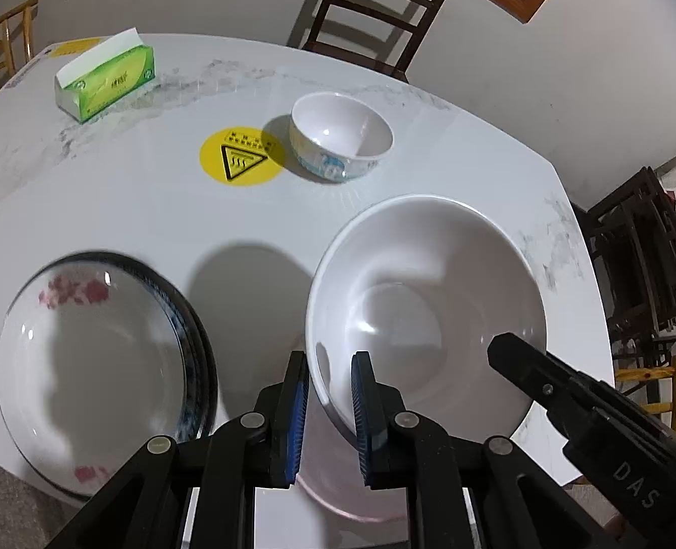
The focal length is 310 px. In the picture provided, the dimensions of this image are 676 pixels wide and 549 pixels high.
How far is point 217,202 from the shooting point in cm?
28.5

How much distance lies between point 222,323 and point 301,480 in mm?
144

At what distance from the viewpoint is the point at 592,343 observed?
40.6cm

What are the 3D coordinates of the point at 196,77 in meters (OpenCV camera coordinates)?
(-0.208, -0.296, 0.359)

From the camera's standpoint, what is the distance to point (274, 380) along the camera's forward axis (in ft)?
0.770

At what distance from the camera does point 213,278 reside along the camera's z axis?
0.253 m

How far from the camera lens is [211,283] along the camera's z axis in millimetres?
250

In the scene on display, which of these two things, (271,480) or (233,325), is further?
(233,325)

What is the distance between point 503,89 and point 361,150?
1136 millimetres

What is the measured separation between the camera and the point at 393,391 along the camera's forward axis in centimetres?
9.3

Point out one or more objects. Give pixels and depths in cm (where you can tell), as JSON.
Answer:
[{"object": "marble table", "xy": [131, 211], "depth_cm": 25.0}, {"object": "green tissue box", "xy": [106, 75], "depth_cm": 25.1}, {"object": "large white bowl", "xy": [428, 312], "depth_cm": 16.4}, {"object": "small white bowl", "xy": [341, 136], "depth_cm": 36.2}, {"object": "dark wooden chair", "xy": [374, 5]}, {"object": "round yellow warning sticker", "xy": [240, 155], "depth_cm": 31.8}]

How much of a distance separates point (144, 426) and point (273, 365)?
0.385 feet

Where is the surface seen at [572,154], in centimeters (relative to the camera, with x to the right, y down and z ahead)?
(131.5, -67.8, 127.3)

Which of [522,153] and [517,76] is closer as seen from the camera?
[522,153]

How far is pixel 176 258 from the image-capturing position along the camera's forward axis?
0.249m

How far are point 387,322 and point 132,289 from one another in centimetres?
17.9

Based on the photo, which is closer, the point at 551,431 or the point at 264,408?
the point at 264,408

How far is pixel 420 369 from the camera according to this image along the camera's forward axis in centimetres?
16.3
